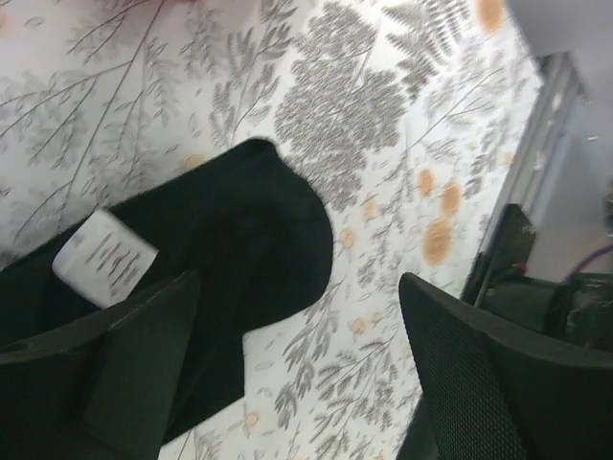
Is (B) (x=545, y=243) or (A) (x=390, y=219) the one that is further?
(B) (x=545, y=243)

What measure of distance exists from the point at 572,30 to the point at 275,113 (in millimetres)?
381

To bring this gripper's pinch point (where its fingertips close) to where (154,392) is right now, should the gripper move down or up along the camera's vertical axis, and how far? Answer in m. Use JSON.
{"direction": "down", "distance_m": 0.028}

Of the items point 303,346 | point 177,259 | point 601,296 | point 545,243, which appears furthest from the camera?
point 545,243

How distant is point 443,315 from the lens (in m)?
0.103

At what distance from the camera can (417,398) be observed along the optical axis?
33.8 centimetres

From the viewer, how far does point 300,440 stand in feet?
0.865

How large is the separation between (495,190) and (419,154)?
0.413 feet

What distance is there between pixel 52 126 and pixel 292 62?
0.134 m

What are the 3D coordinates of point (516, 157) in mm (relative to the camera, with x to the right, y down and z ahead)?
(228, -80, 391)

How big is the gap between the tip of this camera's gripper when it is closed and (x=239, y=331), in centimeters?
4.6

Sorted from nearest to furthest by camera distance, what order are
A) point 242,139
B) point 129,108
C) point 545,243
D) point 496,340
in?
point 496,340 < point 129,108 < point 242,139 < point 545,243

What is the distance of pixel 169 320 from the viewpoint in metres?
0.119

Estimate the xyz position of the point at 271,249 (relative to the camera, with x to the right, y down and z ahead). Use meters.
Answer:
(-0.012, 0.007, 0.165)

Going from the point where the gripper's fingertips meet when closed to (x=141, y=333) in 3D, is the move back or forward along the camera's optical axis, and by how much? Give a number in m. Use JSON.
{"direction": "back", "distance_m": 0.050}

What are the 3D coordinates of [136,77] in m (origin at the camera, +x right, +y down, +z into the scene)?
(-0.077, -0.074, 0.177)

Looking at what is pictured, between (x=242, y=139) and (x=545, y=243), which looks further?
(x=545, y=243)

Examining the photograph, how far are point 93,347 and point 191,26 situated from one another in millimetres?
171

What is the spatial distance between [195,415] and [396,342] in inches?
6.94

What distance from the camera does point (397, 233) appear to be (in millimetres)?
297

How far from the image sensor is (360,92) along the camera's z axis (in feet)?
0.847

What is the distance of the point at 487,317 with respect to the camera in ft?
0.319

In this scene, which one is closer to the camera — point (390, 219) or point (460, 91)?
point (390, 219)

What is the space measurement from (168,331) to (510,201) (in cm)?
38.6

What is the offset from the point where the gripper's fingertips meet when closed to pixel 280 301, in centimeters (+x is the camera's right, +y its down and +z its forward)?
(-0.7, 1.4, 2.6)

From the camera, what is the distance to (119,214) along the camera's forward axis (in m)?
0.156

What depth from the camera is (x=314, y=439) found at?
0.271m
